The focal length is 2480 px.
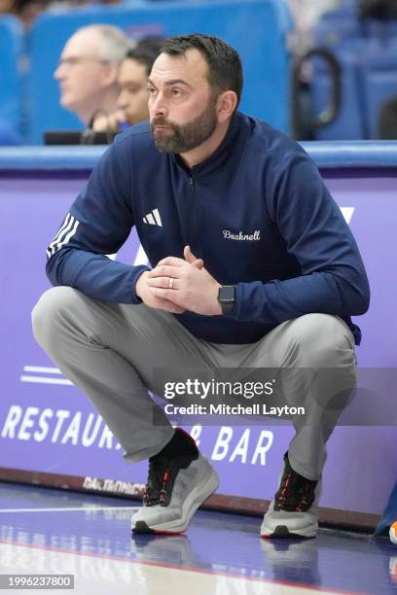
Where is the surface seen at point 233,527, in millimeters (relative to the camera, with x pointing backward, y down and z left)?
(-7781, 721, -108)

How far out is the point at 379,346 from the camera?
8094 millimetres

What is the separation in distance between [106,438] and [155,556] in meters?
2.24

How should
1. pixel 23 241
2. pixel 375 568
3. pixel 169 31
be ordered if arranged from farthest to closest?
pixel 169 31 > pixel 23 241 > pixel 375 568

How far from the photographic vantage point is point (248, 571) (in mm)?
6398

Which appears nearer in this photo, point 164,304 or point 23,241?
point 164,304

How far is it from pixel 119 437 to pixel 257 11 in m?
8.24

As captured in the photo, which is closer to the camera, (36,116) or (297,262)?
(297,262)

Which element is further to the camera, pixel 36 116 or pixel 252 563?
pixel 36 116

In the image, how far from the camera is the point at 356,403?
794 cm

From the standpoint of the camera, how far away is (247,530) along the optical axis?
25.2ft

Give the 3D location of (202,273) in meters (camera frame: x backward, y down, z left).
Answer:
(-7.10, -0.07, -0.01)

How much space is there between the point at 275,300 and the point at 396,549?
0.81m

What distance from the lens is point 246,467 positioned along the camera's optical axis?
834cm

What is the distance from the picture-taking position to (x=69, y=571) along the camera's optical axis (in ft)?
20.4

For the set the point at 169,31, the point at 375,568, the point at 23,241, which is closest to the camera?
the point at 375,568

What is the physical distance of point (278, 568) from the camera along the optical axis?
6457 millimetres

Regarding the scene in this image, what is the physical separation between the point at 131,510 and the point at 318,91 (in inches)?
453

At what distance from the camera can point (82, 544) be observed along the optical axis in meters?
6.97

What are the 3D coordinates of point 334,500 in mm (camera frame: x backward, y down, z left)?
(-7934, 648, -434)

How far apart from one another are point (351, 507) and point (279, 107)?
7943 millimetres

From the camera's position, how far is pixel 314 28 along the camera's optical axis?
2323cm

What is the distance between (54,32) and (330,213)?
34.4ft
